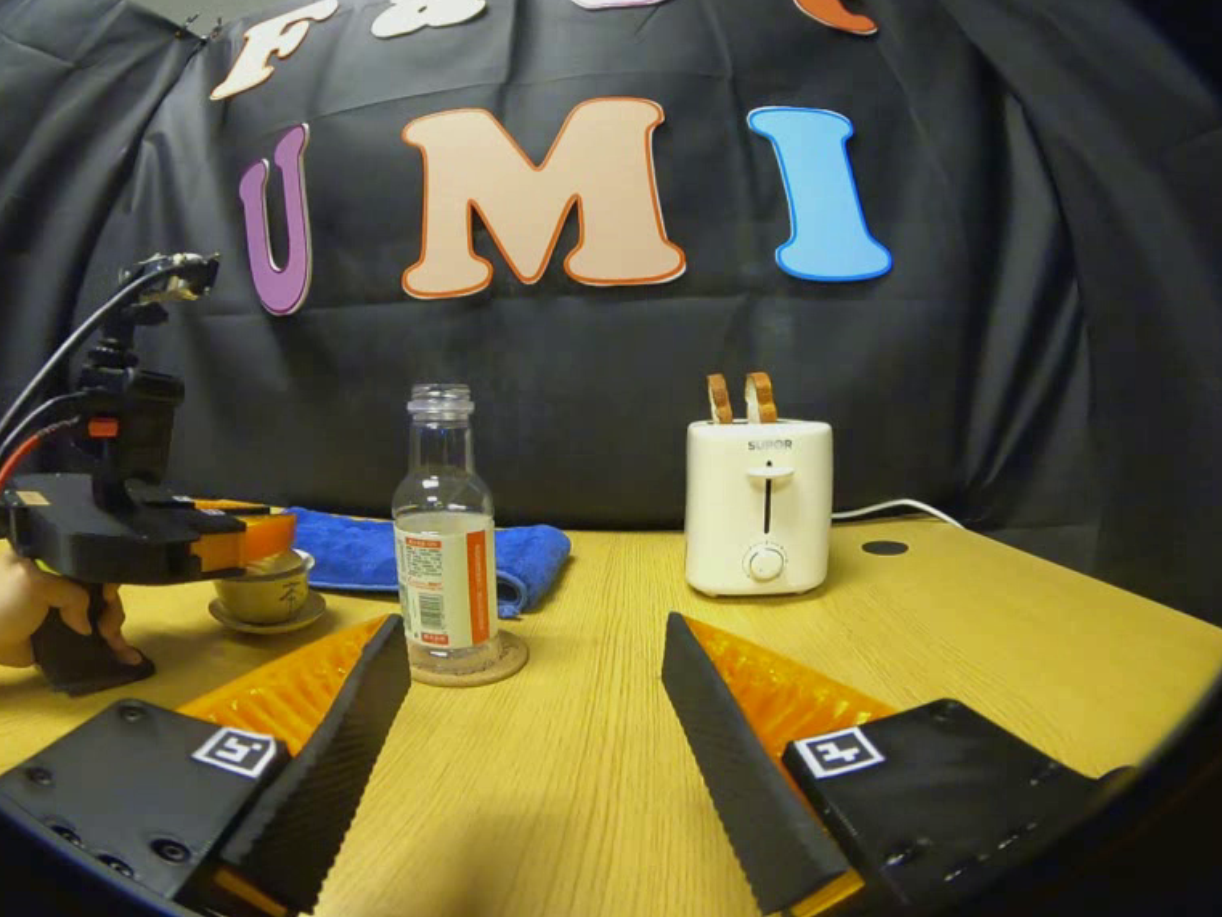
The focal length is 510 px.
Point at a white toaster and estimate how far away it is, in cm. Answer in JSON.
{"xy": [758, 506], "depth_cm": 38.8}
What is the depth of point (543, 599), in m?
0.442
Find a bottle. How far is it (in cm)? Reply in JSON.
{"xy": [443, 551], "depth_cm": 28.3}
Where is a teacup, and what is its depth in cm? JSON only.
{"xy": [264, 595], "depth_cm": 30.1}
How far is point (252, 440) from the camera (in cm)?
72.0
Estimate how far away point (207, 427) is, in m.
0.710
